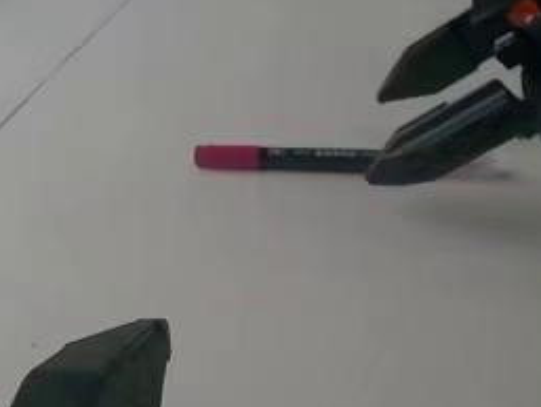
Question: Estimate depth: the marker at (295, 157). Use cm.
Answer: Roughly 39.0cm.

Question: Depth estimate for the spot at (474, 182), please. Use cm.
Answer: Roughly 37.9cm.

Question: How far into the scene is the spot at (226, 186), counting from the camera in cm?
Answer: Roughly 38.4cm.

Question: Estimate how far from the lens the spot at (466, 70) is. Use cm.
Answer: Roughly 36.9cm.

